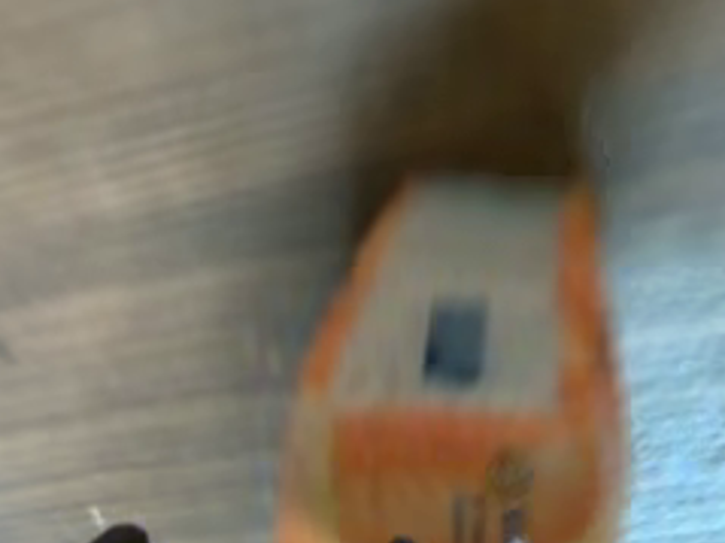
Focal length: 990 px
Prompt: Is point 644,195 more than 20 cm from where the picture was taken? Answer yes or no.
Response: No.

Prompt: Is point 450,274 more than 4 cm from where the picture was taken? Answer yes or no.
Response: Yes.

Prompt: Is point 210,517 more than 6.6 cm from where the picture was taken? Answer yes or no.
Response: Yes.

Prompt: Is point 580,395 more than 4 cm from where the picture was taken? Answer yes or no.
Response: Yes.

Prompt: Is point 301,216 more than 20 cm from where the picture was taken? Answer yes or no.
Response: No.

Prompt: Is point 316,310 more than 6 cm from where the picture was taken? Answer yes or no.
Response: Yes.

